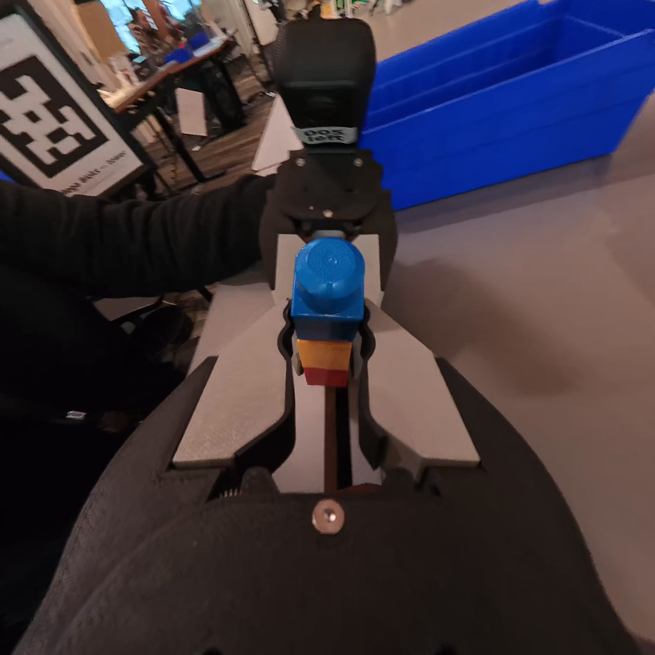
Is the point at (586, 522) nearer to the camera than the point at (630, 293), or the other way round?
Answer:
the point at (586, 522)
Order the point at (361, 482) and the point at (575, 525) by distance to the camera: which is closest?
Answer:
the point at (575, 525)
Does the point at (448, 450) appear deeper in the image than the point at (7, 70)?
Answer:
no
